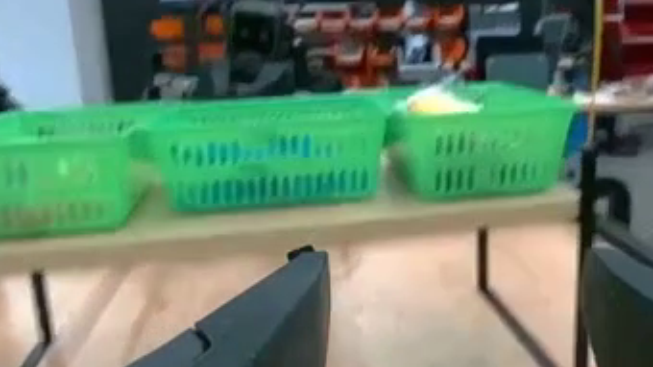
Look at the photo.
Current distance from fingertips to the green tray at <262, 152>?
Around 0.283 meters.
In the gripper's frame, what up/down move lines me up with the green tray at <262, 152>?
0.067 meters down.
